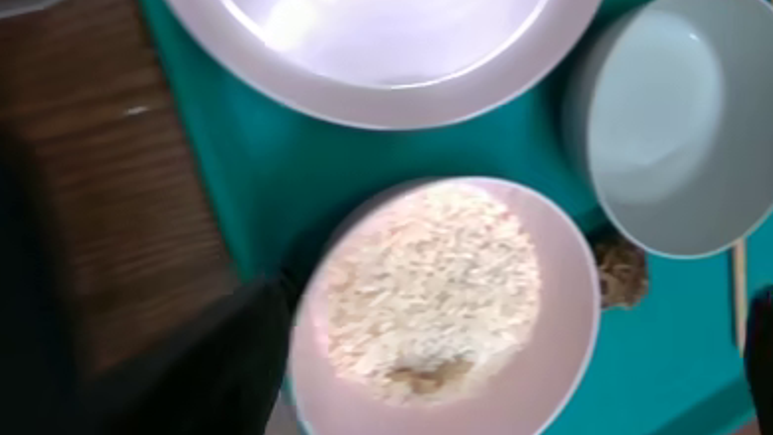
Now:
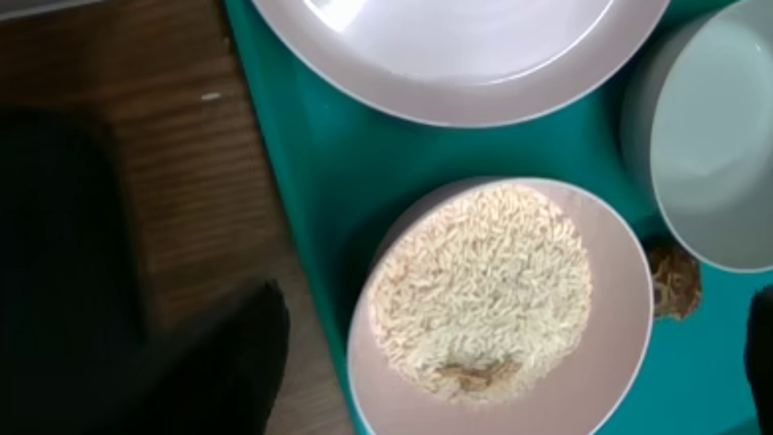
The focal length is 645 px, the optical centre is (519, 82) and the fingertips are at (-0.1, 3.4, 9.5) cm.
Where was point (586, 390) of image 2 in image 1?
[538, 385]
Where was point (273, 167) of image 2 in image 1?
[206, 180]
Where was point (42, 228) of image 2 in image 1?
out of view
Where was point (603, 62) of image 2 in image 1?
[540, 58]
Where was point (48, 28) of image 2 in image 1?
out of view
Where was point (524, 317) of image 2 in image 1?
[473, 316]
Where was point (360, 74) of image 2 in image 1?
[294, 81]
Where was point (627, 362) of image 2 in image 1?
[576, 357]
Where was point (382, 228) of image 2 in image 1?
[323, 236]
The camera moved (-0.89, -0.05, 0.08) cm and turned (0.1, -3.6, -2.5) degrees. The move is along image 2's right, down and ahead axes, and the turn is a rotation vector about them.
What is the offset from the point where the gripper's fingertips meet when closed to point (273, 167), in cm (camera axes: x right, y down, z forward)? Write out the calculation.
Match in image 1: (206, 180)
Lens distortion: small, but the parallax is too slight for a reliable depth
Estimated depth ≈ 23.9 cm
Right of the camera = (x - centre x) × depth / focal length = (273 - 519) × 23.9 / 645 = -9.1 cm
Down from the camera = (y - centre y) × depth / focal length = (167 - 82) × 23.9 / 645 = 3.1 cm
From the fingertips = (right, down, depth) - fingertips = (-9.1, 3.1, 23.9) - (-0.1, 3.4, 9.5) = (-9.0, -0.3, 14.4) cm
Between the fingers? no
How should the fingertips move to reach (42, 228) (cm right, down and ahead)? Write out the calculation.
Match in image 1: out of view, so can't triangulate
Estimated depth ≈ 21.3 cm
Right of the camera ≈ -16.0 cm
Down from the camera ≈ 4.9 cm
From the fingertips = (right, down, depth) - fingertips = (-16.0, 4.9, 21.3) - (-0.1, 3.4, 9.5) = (-15.9, 1.5, 11.8) cm
Between the fingers? no
